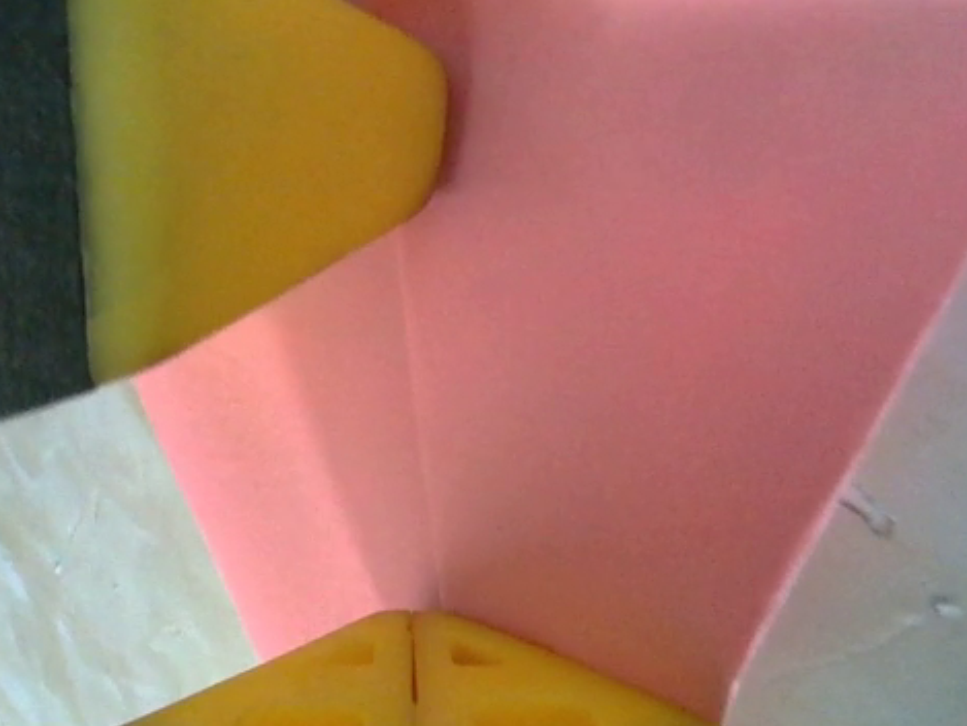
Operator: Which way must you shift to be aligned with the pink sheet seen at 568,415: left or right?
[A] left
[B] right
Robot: B
